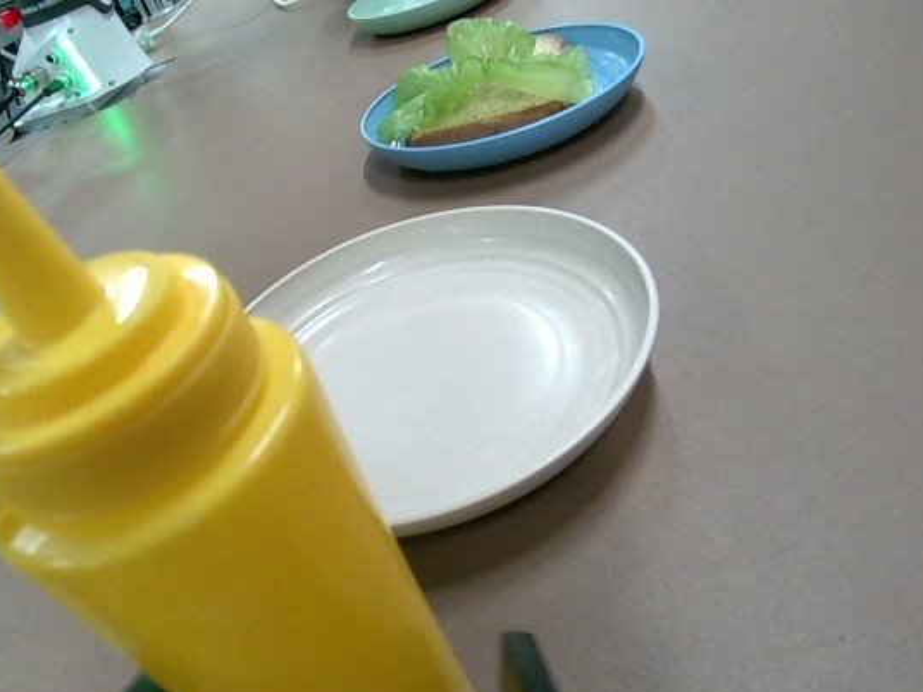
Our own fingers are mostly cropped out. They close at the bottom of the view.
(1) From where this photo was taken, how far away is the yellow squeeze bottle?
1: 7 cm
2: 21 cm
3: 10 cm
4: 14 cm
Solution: 1: 7 cm
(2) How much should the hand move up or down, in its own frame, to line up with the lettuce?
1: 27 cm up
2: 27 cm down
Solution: 1: 27 cm up
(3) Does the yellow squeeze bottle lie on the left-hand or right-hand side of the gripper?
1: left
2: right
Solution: 1: left
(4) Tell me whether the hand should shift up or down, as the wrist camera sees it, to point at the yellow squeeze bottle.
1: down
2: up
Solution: 2: up
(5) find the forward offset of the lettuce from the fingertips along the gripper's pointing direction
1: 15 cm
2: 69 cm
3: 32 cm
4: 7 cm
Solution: 3: 32 cm
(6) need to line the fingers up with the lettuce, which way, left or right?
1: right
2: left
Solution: 1: right
